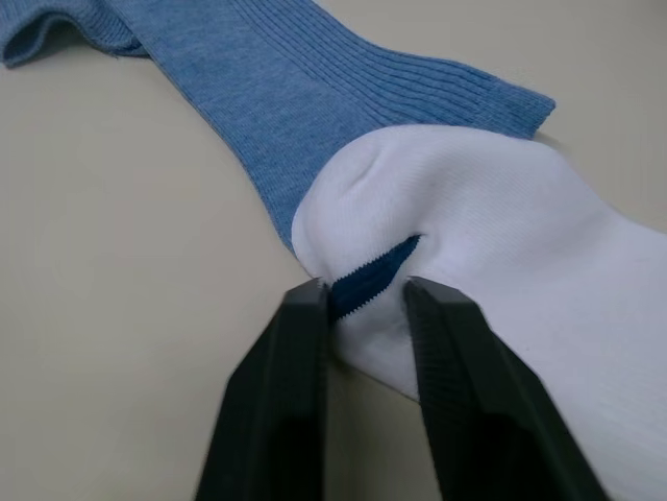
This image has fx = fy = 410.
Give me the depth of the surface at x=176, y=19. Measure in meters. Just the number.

0.151

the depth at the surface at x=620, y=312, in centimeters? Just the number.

10.0

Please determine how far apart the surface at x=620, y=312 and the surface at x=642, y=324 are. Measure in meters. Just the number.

0.005

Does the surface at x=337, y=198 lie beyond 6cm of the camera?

yes

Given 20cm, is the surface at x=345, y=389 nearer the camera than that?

yes

